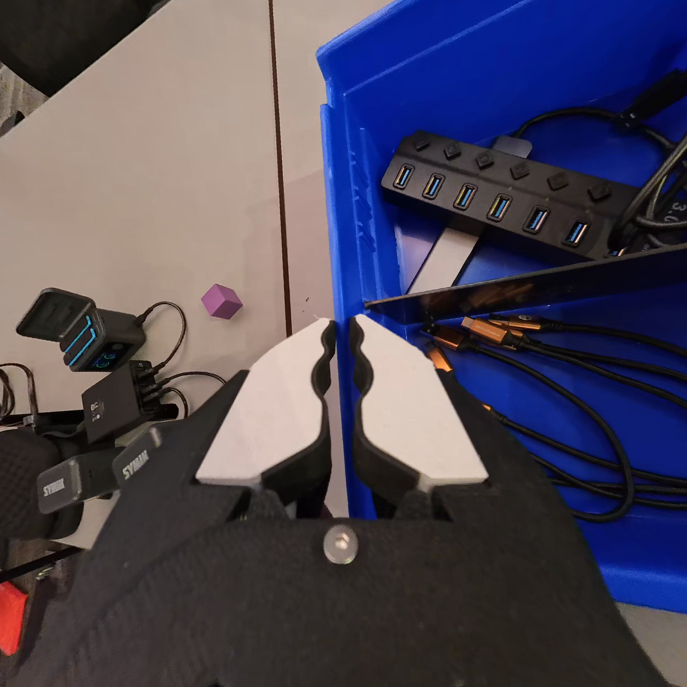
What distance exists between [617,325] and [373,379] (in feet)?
0.57

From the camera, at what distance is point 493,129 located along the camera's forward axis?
0.20 m

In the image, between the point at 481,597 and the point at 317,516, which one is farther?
the point at 317,516

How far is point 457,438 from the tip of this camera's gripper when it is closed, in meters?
0.08

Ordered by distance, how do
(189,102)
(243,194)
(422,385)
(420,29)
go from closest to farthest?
(422,385) < (420,29) < (243,194) < (189,102)

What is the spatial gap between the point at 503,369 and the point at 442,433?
0.473 ft

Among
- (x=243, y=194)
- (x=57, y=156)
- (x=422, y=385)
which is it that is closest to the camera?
(x=422, y=385)

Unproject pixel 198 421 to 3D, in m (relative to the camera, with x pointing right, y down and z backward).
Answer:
(-0.038, 0.021, -0.076)

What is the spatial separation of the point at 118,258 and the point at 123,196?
0.09 metres

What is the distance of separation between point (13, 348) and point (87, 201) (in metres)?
0.29

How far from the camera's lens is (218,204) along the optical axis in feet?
1.11

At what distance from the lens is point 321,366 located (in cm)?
9.8

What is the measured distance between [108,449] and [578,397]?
0.46m

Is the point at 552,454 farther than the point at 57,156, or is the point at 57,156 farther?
the point at 57,156

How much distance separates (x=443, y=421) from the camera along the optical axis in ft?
0.25

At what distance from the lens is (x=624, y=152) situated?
175 mm

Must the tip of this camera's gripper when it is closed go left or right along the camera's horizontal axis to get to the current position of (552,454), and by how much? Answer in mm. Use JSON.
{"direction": "right", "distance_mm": 129}

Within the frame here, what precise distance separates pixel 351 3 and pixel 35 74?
96.0 cm

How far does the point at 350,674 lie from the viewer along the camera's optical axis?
0.121ft

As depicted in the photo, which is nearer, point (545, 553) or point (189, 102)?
point (545, 553)

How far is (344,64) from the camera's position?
0.17 metres

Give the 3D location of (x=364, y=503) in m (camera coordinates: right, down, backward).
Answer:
(0.009, 0.074, -0.132)

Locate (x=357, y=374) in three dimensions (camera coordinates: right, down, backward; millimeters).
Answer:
(5, 11, -104)

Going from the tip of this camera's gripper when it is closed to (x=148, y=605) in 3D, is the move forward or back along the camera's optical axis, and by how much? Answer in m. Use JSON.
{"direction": "back", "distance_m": 0.100}

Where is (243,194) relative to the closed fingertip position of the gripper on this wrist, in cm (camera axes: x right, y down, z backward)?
(-11.2, -15.7, -18.1)

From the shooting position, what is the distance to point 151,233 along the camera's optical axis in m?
0.38

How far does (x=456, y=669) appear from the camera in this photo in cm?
3.7
